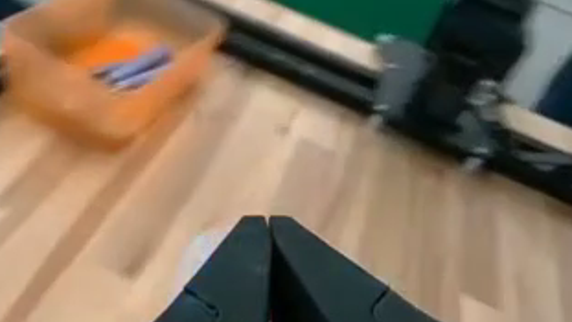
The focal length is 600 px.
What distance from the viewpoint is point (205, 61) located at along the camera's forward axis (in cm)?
57.5

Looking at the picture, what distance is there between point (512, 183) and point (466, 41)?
6.49 inches

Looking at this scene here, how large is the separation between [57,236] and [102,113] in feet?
0.341

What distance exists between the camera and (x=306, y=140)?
0.583 metres

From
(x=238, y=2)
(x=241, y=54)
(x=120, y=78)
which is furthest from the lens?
(x=238, y=2)

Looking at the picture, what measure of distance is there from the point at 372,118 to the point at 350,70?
7.8 centimetres

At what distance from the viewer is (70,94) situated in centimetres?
44.3

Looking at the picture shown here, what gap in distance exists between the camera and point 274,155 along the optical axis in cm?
54.6

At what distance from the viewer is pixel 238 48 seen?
0.660m

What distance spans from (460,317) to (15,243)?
0.328 metres

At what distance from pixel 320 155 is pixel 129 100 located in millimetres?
208

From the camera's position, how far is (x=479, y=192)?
0.617 meters

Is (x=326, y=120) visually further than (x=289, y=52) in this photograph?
No

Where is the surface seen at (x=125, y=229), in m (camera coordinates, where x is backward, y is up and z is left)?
(-0.417, -0.049, 0.115)

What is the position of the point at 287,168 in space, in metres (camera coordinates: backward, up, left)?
(-0.538, -0.006, 0.000)

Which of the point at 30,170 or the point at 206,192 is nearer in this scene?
the point at 30,170

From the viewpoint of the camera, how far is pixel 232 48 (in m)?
0.661

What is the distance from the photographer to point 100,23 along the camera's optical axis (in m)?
0.578

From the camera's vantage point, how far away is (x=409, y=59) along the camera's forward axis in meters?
0.748

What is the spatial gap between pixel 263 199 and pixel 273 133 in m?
0.097

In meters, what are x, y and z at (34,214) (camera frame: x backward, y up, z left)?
(-0.395, -0.037, 0.174)

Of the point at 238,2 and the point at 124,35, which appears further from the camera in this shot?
the point at 238,2

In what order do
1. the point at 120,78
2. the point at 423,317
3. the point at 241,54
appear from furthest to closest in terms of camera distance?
1. the point at 241,54
2. the point at 120,78
3. the point at 423,317
